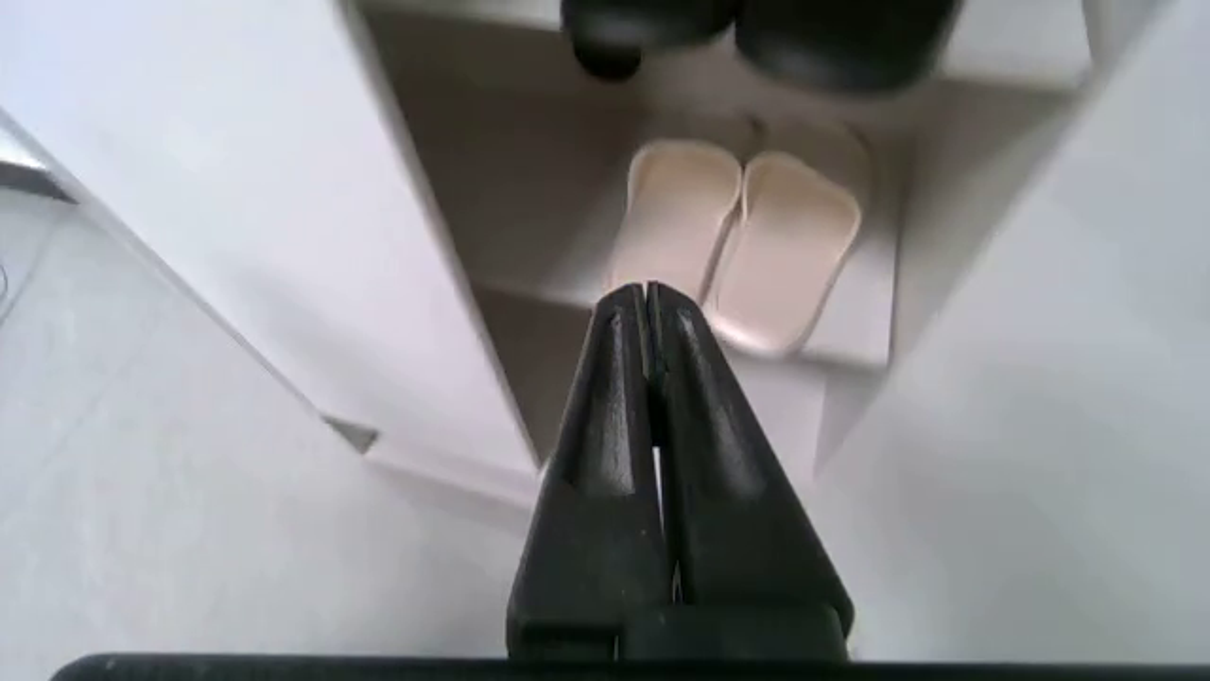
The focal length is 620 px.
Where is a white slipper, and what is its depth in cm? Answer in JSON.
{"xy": [791, 237], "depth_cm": 49.8}
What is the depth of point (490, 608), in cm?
76.3
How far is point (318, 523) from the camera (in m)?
0.829
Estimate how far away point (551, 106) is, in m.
0.618
